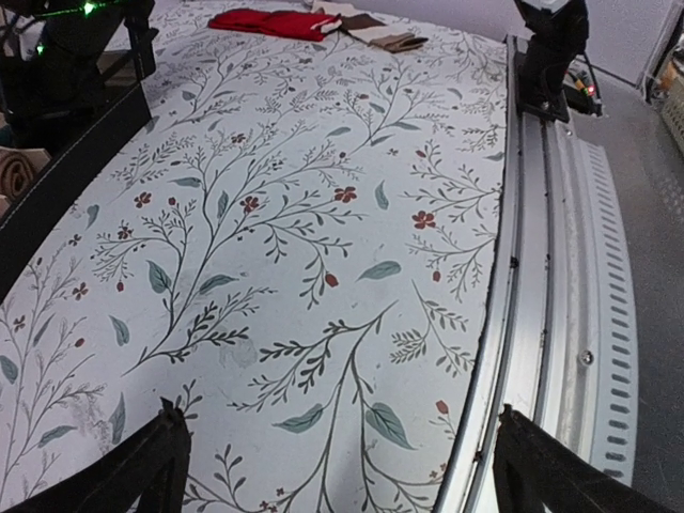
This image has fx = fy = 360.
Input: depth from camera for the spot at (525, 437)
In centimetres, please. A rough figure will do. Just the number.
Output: 7
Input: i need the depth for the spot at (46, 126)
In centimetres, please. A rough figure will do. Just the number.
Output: 22
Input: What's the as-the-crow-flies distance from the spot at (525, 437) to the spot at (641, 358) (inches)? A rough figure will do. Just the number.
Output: 8
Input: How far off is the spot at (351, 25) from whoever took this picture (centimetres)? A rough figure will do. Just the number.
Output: 49
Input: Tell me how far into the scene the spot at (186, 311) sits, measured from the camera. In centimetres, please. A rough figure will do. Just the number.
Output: 22
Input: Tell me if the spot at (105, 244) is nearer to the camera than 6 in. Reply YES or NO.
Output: NO
